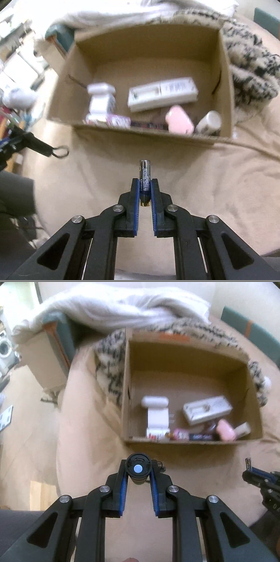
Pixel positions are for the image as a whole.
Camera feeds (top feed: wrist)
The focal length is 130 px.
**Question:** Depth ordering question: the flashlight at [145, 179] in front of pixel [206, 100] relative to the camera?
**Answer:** yes

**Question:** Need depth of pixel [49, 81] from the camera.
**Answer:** 158.5 cm

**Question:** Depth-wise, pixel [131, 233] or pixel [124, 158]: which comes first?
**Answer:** pixel [131, 233]

